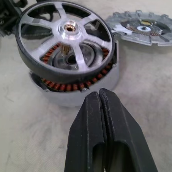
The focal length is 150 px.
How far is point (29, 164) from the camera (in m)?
0.12
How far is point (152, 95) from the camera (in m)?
0.13
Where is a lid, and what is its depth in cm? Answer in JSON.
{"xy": [148, 28], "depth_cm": 17.1}
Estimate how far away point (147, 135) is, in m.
0.12
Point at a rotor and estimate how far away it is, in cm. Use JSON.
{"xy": [64, 41], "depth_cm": 12.2}
